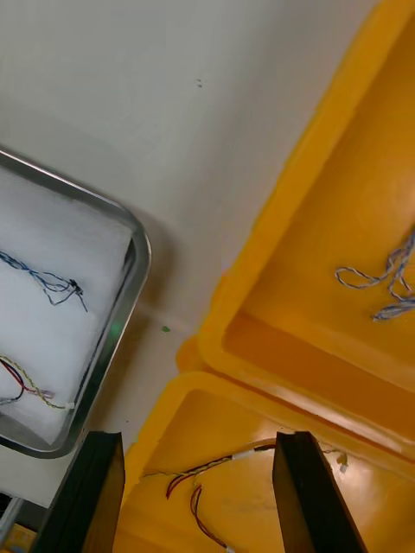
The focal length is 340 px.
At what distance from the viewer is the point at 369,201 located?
0.243m

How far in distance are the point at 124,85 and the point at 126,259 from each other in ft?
0.407

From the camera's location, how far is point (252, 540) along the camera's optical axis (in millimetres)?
369

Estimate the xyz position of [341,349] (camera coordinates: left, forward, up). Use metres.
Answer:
(-0.118, 0.284, -0.061)

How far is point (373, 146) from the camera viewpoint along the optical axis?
0.231m

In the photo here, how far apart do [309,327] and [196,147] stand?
0.545ft

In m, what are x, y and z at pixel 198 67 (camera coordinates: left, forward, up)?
(0.001, 0.226, 0.139)

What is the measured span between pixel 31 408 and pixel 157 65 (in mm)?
318

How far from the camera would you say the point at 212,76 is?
0.745ft

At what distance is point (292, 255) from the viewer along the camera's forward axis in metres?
0.261

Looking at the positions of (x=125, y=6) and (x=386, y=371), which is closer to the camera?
(x=125, y=6)

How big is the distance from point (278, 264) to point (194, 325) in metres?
0.088

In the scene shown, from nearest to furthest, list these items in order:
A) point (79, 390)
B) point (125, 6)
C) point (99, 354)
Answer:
point (125, 6) → point (99, 354) → point (79, 390)

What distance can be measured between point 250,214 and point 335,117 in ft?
0.319

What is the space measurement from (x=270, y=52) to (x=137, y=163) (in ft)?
0.379

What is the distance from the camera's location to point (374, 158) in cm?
23.4

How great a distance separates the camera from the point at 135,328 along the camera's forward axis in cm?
29.8

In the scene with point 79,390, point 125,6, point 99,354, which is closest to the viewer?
point 125,6

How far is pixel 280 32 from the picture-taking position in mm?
215

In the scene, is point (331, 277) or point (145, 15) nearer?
point (145, 15)

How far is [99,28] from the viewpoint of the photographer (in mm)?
223

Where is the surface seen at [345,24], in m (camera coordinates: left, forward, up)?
(-0.091, 0.211, 0.158)

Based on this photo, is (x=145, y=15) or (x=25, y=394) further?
(x=25, y=394)
